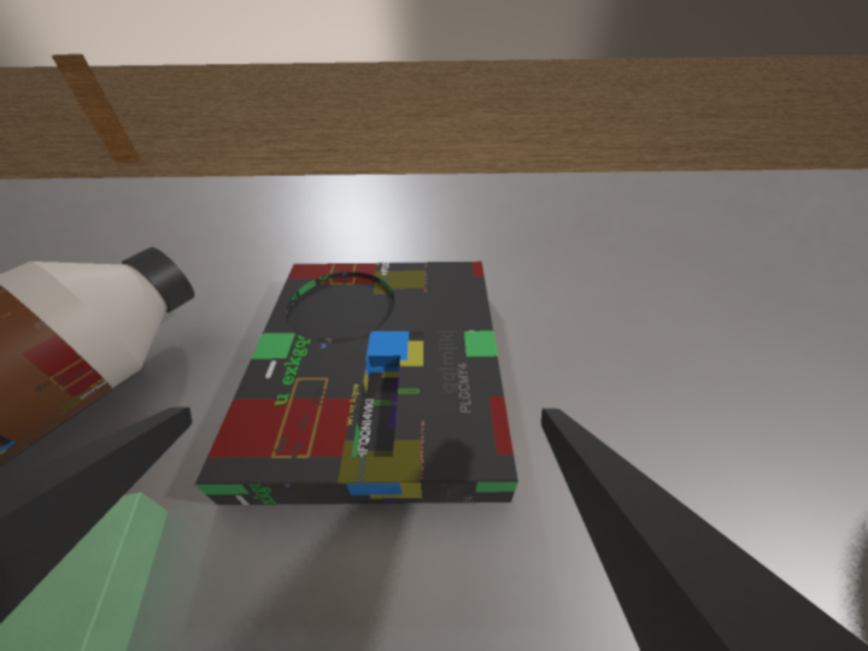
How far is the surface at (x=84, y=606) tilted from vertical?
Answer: Roughly 90°
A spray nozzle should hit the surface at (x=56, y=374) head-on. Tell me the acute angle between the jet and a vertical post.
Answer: Roughly 81°
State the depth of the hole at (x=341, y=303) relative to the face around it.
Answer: Roughly 0.4 cm
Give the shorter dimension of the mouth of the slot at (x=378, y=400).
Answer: Roughly 1.4 cm
